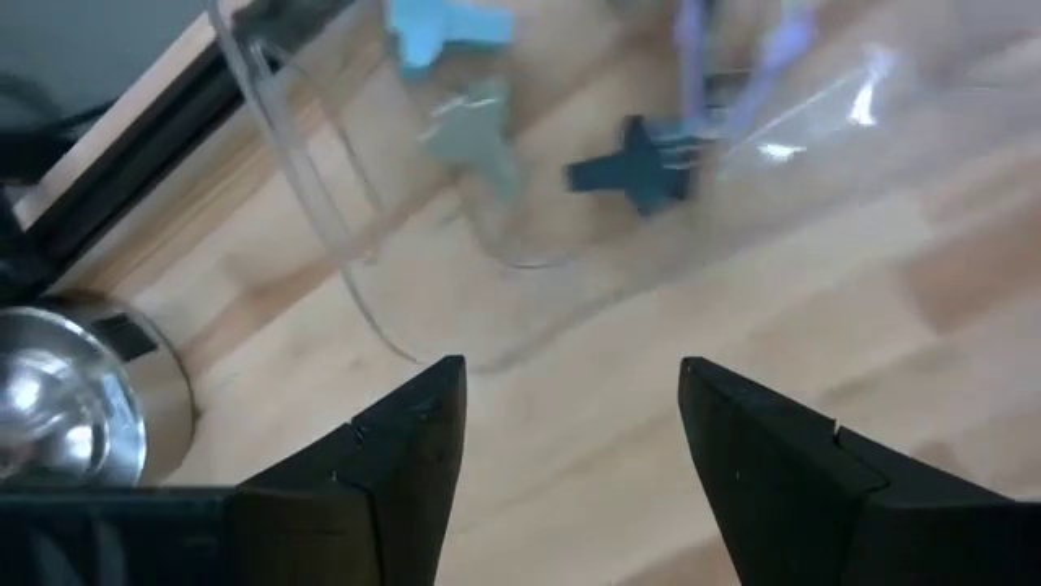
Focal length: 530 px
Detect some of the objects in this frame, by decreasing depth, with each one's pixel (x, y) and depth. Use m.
1. silver metal bowl: [91, 393], 0.276 m
2. clear plastic bin: [436, 261], 0.266 m
3. purple plastic utensil: [796, 34], 0.216 m
4. dark teal plastic toy: [653, 173], 0.197 m

